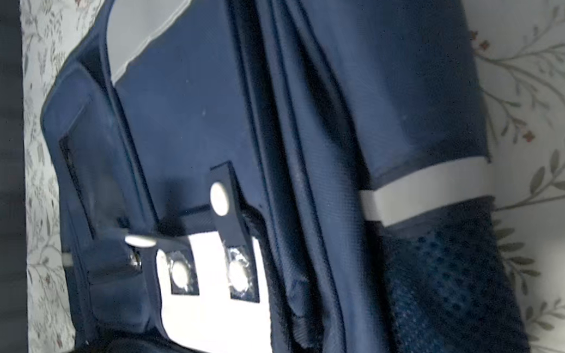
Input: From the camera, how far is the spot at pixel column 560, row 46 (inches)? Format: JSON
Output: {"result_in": 4.8}
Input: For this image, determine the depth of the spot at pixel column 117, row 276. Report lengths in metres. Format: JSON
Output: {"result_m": 0.282}
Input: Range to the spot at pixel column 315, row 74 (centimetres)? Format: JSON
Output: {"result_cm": 12.8}
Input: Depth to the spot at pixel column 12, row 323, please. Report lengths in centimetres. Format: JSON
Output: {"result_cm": 63.3}
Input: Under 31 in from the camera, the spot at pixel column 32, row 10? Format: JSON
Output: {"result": true}
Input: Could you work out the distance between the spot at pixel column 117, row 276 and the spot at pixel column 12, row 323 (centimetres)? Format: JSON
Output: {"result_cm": 47.8}
